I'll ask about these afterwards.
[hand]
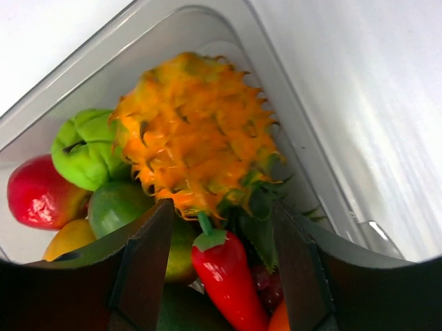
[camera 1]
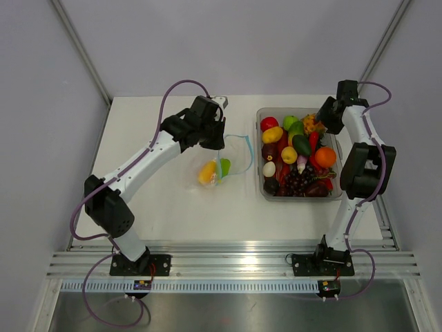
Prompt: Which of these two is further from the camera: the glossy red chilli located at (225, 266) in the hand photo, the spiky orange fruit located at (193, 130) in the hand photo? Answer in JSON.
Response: {"answer": "glossy red chilli"}

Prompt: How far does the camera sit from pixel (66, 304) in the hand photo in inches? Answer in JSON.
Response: {"answer_in": 2.2}

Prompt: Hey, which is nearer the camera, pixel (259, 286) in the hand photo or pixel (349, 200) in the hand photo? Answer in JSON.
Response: {"answer": "pixel (259, 286) in the hand photo"}

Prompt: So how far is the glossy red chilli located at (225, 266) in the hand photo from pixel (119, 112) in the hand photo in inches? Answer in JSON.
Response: {"answer_in": 4.4}

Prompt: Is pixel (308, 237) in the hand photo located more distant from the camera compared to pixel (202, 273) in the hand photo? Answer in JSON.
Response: {"answer": false}

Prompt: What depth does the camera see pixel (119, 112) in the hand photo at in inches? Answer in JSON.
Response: {"answer_in": 6.3}

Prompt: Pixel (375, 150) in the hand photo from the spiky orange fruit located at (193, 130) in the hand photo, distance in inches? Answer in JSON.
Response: {"answer_in": 6.1}

